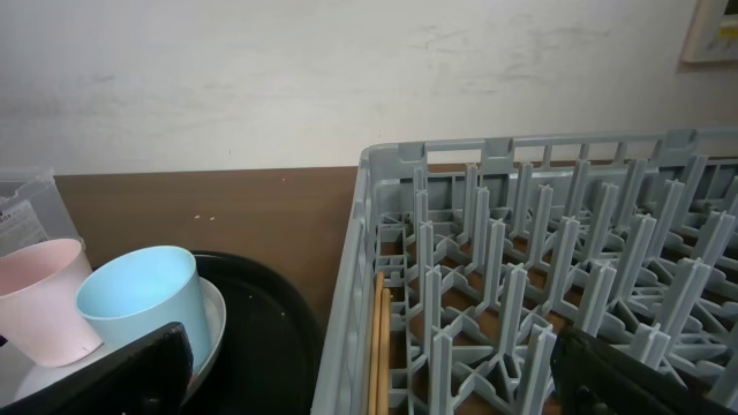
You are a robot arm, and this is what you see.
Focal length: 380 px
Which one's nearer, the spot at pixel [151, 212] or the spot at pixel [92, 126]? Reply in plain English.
Measured from the camera, the closer of the spot at pixel [151, 212] and the spot at pixel [92, 126] is the spot at pixel [151, 212].
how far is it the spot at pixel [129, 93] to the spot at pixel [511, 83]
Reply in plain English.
The spot at pixel [129, 93] and the spot at pixel [511, 83] sit about 61.3 cm from each other.
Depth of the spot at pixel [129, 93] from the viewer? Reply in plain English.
In camera coordinates, the spot at pixel [129, 93] has a depth of 62.1 cm.
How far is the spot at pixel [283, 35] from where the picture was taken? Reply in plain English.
The camera is separated from the spot at pixel [283, 35] by 54.9 cm.
